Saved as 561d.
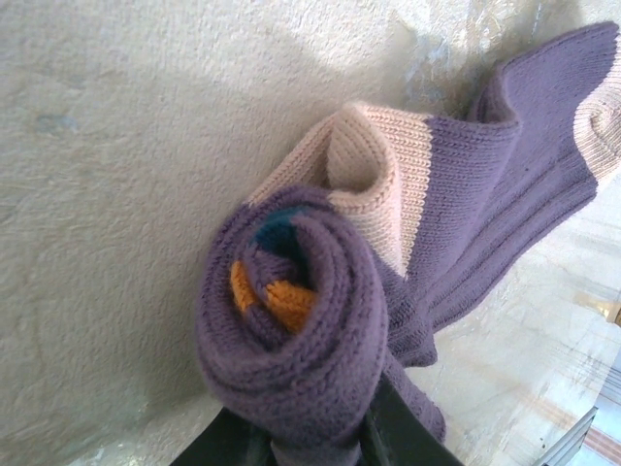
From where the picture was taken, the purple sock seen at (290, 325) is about 72 millimeters away.
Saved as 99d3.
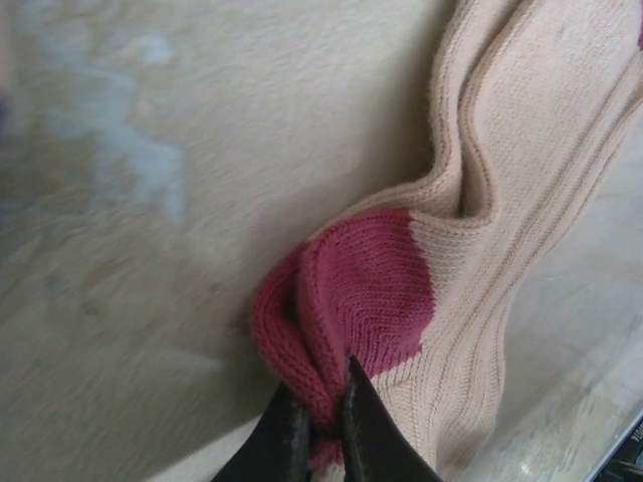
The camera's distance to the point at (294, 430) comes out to 62 millimeters.
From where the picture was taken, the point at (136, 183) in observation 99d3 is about 64 millimeters away.
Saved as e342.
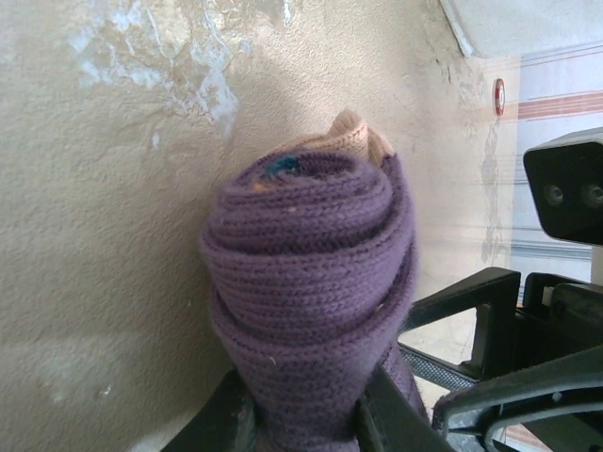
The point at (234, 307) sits 65 millimeters from the camera.
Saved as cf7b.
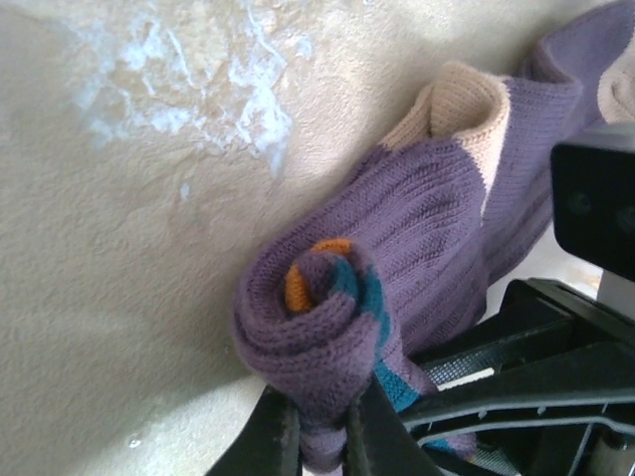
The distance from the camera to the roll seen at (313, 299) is 80 millimeters.
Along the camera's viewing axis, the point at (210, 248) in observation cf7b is 82 millimeters out.
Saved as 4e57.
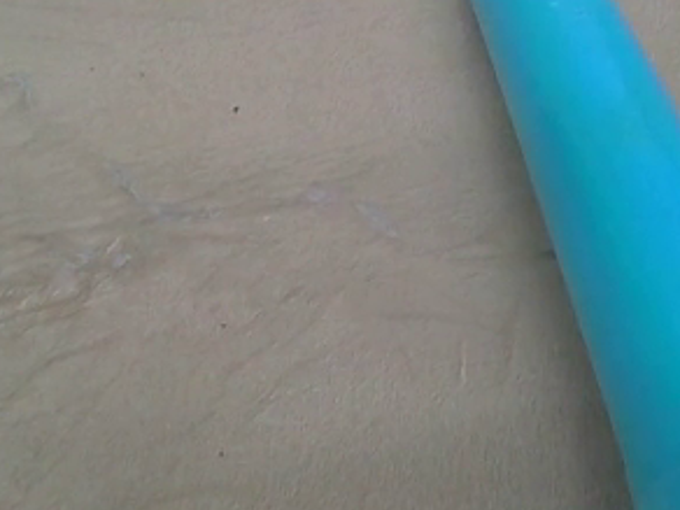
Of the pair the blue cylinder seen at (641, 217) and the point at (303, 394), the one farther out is the point at (303, 394).
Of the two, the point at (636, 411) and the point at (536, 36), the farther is the point at (536, 36).
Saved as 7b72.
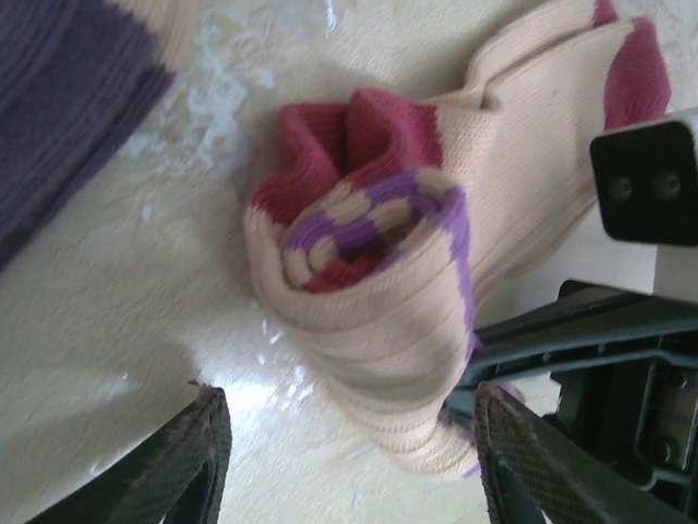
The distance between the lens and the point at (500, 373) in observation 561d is 236 millimeters.
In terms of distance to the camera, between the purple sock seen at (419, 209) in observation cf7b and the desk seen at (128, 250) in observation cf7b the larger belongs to the purple sock.
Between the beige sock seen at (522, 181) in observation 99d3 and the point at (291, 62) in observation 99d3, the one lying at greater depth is the beige sock seen at (522, 181) in observation 99d3.
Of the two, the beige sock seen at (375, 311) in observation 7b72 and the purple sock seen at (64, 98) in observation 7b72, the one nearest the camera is the purple sock.
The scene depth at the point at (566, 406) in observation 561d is 421 millimeters.
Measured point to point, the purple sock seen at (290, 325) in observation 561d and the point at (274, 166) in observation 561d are 36 millimeters apart.
